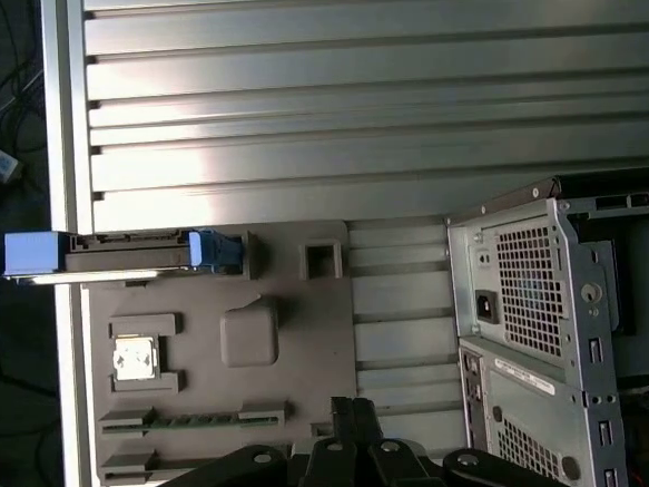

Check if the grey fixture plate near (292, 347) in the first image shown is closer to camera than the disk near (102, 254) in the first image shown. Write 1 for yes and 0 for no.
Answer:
0
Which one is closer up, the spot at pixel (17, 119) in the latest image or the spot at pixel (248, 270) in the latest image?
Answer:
The spot at pixel (248, 270) in the latest image.
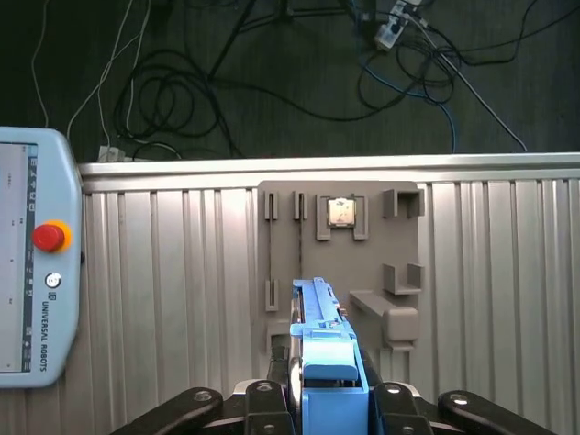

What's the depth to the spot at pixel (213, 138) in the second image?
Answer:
126.5 centimeters.
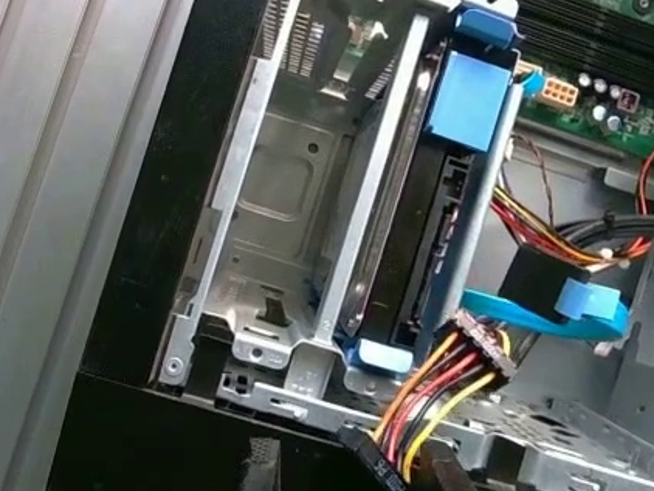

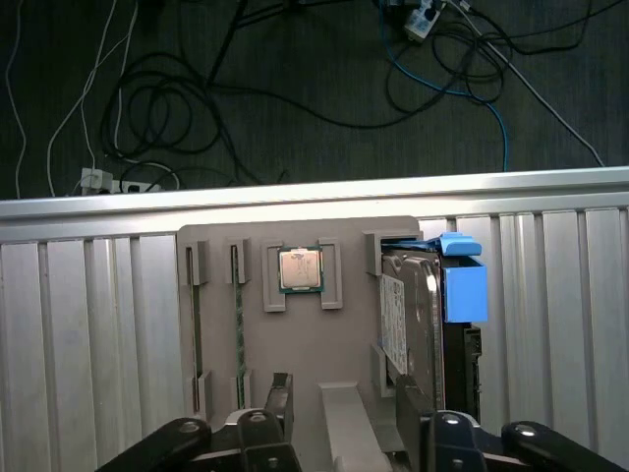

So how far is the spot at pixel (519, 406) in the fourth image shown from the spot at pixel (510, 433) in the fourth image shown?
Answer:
29.6 centimeters.
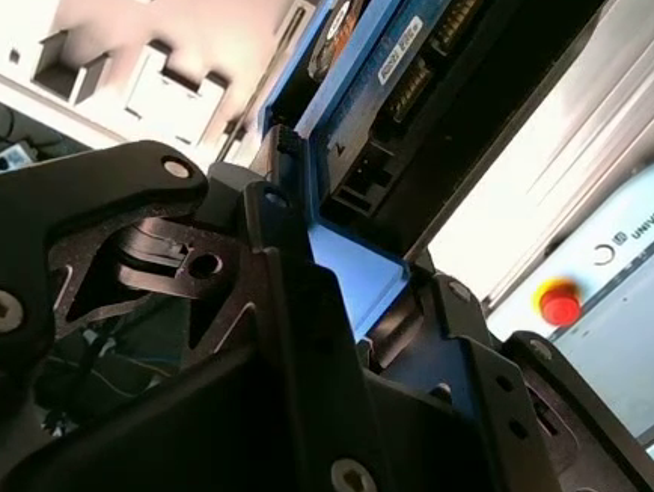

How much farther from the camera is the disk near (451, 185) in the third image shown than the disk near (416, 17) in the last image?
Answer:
6.3 centimeters.
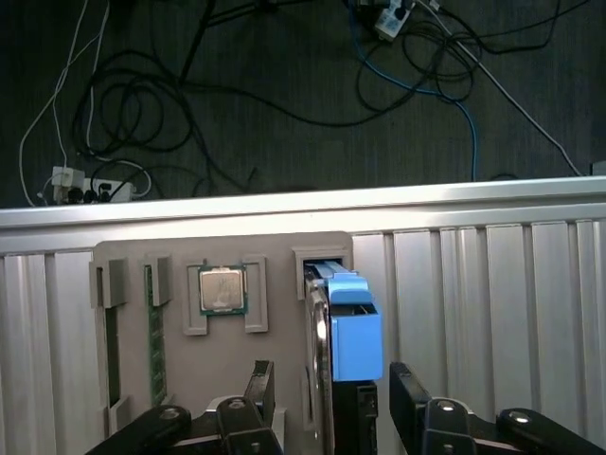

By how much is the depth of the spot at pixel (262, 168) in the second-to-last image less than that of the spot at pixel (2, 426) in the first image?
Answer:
100.6 centimeters.
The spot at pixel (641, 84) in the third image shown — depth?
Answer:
33.5 centimeters.
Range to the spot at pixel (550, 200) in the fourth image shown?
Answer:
34.6 centimeters.
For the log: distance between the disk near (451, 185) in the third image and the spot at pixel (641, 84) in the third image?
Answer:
20.5 centimeters.
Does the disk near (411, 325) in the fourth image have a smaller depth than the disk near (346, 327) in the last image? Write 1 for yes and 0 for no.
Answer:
0
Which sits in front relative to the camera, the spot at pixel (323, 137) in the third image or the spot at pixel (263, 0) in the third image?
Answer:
The spot at pixel (263, 0) in the third image.
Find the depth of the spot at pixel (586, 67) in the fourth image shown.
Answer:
119.2 centimeters.
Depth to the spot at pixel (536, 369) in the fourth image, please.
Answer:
34.5 centimeters.
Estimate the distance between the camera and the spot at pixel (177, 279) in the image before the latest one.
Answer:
11.1 centimeters.
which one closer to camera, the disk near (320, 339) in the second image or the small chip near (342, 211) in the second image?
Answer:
The disk.
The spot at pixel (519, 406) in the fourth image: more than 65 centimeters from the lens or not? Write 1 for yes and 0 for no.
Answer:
0
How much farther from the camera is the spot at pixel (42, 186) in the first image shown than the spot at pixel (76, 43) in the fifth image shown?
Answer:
75.3 centimeters.
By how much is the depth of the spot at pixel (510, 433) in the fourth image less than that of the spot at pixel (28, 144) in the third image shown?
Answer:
22.9 centimeters.
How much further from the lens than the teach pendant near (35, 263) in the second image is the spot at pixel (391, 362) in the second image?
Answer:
6.3 centimeters.
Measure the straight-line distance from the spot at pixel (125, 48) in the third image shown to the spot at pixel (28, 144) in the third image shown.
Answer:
7.4 centimeters.
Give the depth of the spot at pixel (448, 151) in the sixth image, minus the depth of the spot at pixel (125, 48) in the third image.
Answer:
82.7 centimeters.
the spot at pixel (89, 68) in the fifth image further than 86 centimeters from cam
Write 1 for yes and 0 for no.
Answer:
0
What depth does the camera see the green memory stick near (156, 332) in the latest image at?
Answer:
28.3 centimeters.
